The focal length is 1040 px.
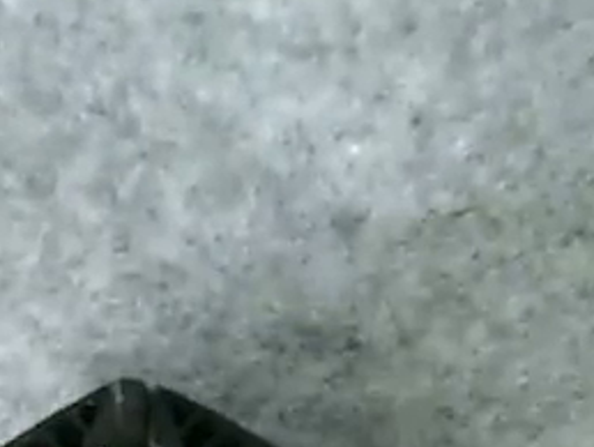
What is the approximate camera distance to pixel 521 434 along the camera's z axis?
0.416ft

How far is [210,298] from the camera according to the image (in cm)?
11.7

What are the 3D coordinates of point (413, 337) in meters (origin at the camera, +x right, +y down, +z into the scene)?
(0.013, 0.013, 0.122)

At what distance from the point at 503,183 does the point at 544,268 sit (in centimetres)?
1.1

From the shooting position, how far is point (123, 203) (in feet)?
0.37

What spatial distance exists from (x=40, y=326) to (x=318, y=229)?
33 millimetres

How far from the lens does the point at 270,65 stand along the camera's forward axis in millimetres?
112

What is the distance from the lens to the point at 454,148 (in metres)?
0.12

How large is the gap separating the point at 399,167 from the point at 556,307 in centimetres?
2.5

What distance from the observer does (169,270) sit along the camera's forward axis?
4.55 inches

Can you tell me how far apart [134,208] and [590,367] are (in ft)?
0.18

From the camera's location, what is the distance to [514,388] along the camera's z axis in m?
0.12

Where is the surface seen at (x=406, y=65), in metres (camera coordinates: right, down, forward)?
(0.012, -0.017, 0.114)

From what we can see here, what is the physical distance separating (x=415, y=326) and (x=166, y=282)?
2.9cm

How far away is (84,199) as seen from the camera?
0.11 m

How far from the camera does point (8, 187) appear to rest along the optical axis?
0.11m

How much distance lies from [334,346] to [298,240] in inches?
0.53

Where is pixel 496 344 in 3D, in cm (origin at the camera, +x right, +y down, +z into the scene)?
(2.3, 1.4, 12.3)
